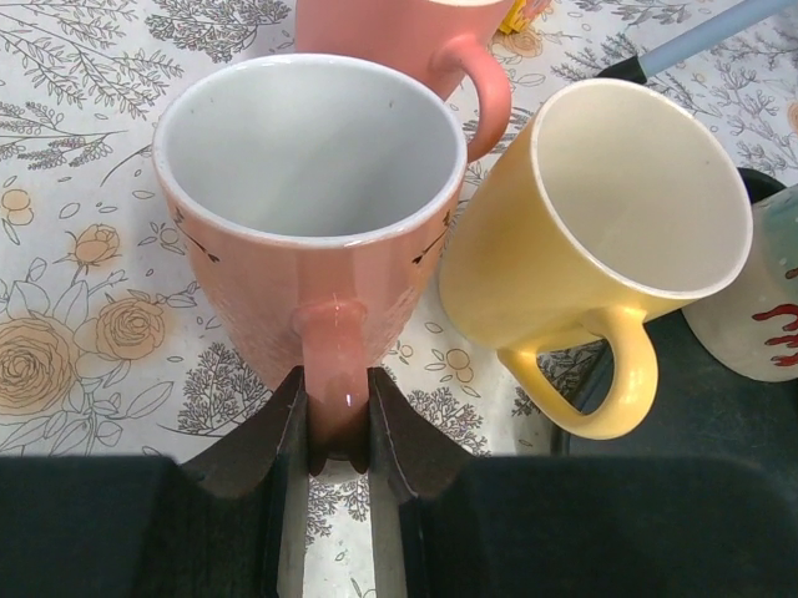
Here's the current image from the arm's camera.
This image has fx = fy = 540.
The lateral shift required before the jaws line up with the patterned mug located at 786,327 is 20.1 centimeters to the right.
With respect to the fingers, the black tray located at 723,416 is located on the right.
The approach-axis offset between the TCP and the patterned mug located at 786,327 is 6.7 centimeters.
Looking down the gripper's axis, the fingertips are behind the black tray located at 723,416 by 4.7 centimeters.
